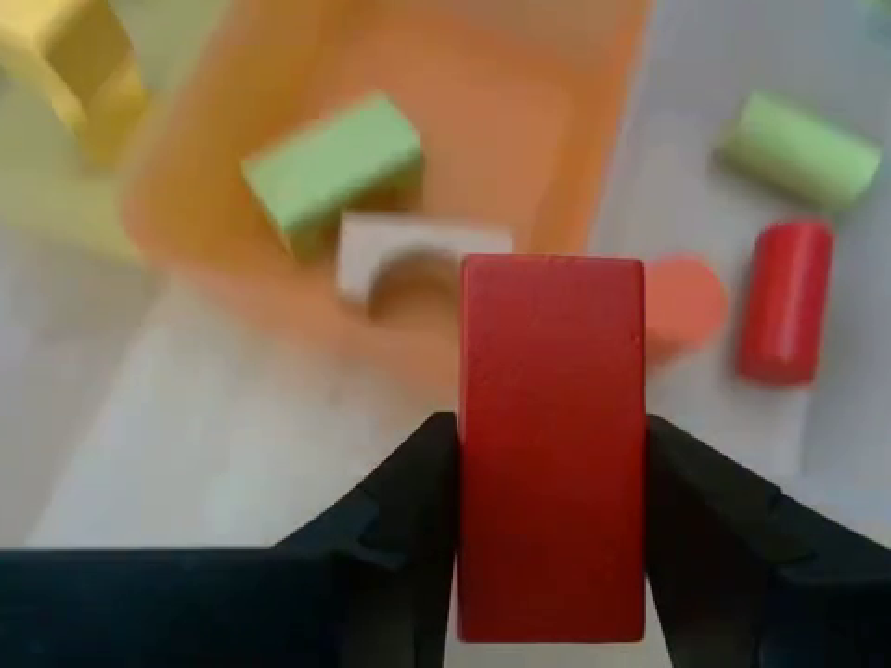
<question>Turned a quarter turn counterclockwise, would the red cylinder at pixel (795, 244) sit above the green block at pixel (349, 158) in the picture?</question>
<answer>yes</answer>
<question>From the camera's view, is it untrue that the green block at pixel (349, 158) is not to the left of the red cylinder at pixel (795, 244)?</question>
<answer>yes</answer>
